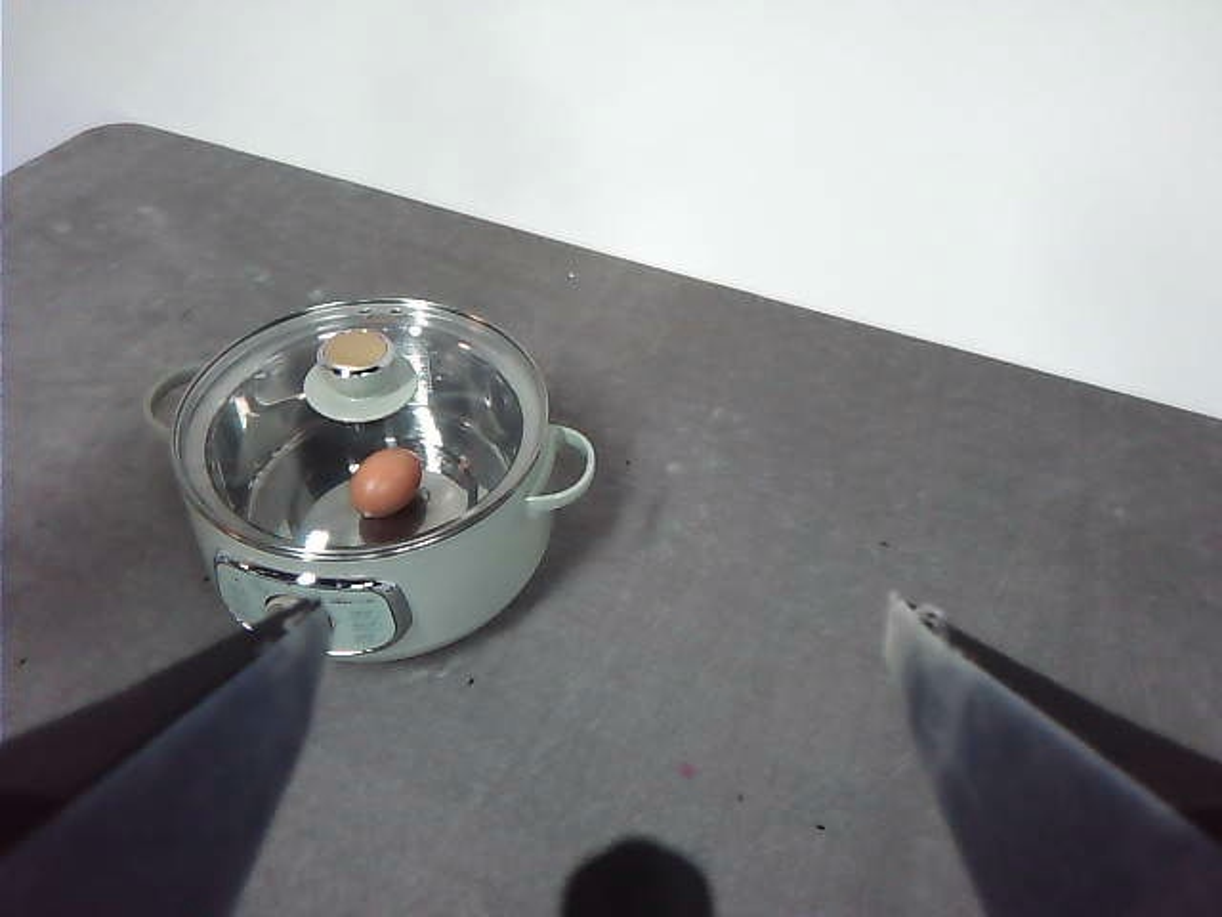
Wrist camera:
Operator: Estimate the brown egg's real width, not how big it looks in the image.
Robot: 4.6 centimetres
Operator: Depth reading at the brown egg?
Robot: 59.7 centimetres
